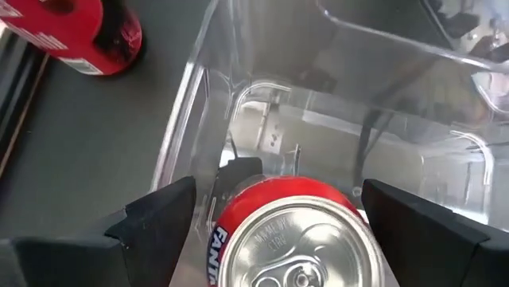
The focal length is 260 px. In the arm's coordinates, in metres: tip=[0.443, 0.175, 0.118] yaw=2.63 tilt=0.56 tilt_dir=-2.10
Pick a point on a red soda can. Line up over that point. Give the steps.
Red soda can: pixel (294, 240)
Where the gripper would land: (280, 190)
Error right in the picture: about 0.001 m
Error up in the picture: about -0.016 m
Picture right, in the arm's axes = (cos(yaw), sin(yaw)) = (cos(2.63), sin(2.63)) = (-0.872, 0.490)
Picture up, in the arm's axes = (-sin(yaw), cos(yaw)) = (-0.490, -0.872)
Move = error right * picture right + error up * picture up = 0.001 * (-0.872, 0.490) + (-0.016) * (-0.490, -0.872) = (0.007, 0.014) m
Target = tip + move = (0.443, 0.175) + (0.007, 0.014) = (0.450, 0.189) m
Length of the move = sqrt(0.007^2 + 0.014^2) = 0.016 m
Lined up before moving (within 0.02 m)? 0.016 < 0.02, so yes
